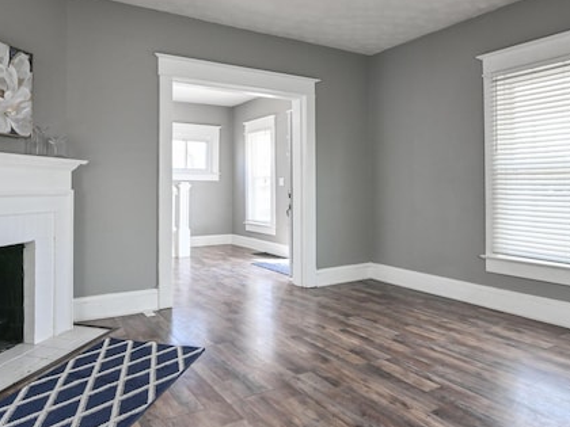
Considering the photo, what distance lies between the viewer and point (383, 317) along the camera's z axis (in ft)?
12.3

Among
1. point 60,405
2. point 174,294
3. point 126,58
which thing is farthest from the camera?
point 174,294

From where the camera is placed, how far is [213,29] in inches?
159

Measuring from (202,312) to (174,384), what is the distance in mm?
1367

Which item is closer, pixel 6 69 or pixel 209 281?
pixel 6 69

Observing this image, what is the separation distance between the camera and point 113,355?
2.73 m

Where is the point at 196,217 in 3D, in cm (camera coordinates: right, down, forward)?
(-161, 6, 784)

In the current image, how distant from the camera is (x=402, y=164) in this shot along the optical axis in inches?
193

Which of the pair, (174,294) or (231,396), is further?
(174,294)

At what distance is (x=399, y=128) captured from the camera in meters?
4.89

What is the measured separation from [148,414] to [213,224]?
605 centimetres

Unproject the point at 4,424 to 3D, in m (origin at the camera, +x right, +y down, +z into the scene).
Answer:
(-1.23, 0.93, 1.91)

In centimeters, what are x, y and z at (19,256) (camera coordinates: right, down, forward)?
(-177, 29, 283)

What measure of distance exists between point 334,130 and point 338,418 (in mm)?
3439

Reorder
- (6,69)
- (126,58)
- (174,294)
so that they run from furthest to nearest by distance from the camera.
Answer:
(174,294)
(126,58)
(6,69)

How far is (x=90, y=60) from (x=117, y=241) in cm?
152

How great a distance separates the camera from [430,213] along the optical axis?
461cm

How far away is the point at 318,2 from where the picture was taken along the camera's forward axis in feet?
12.0

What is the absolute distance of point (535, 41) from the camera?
3.61 metres

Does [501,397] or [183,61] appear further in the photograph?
[183,61]

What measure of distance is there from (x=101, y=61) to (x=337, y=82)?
8.55ft

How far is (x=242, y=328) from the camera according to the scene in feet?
11.1

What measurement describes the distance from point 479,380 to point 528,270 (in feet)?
5.18
